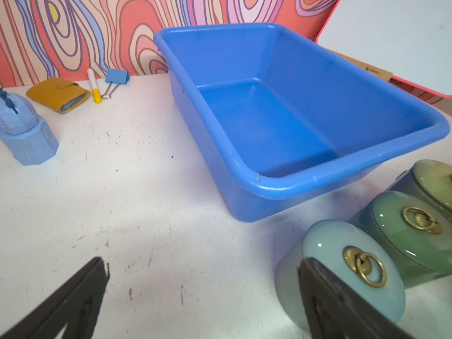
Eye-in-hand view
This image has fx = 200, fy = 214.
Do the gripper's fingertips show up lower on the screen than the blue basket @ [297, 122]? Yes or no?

Yes.

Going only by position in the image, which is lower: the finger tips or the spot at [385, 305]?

The spot at [385, 305].

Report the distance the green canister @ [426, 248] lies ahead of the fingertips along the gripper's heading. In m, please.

0.065 meters.

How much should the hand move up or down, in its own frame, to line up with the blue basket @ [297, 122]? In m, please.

Down by 0.055 meters.

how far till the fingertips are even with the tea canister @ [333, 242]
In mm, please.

65 millimeters.

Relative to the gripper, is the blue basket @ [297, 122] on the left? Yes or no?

No.

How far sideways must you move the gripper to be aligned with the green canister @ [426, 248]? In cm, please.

Right by 20.3 centimeters.

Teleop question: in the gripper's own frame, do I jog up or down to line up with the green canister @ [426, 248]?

Down.

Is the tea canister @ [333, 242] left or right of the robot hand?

Right.

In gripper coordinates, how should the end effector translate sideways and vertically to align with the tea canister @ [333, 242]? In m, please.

Right by 0.116 meters, down by 0.059 meters.

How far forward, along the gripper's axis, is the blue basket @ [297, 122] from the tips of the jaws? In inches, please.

14.3 inches.

